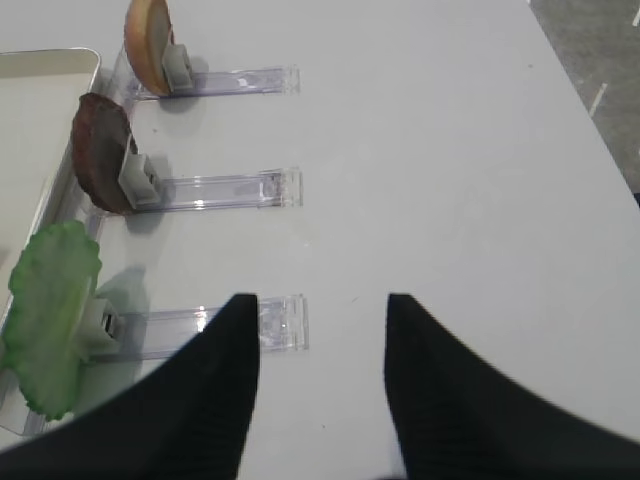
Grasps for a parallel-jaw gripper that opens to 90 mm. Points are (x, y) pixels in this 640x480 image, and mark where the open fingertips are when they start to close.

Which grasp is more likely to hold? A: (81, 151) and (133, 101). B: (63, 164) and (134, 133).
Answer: B

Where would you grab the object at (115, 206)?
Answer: [[54, 163], [143, 133]]

